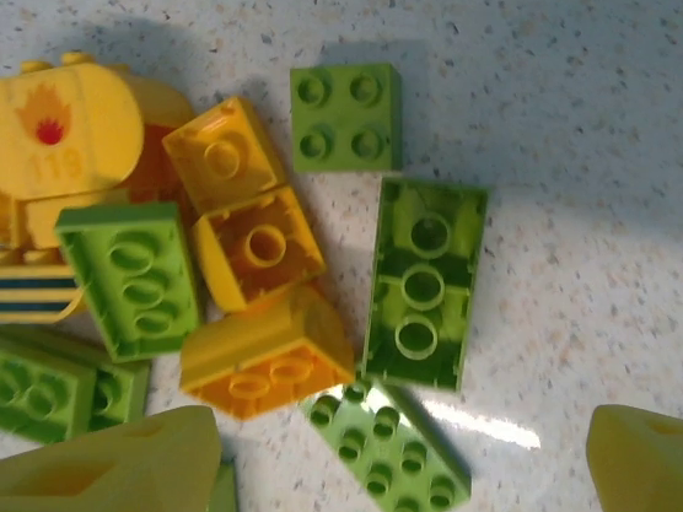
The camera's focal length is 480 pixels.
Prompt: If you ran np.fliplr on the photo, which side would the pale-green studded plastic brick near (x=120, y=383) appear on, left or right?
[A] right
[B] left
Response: [A]

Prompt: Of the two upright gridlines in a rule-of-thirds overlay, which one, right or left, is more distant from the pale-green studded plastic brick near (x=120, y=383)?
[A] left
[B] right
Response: [B]

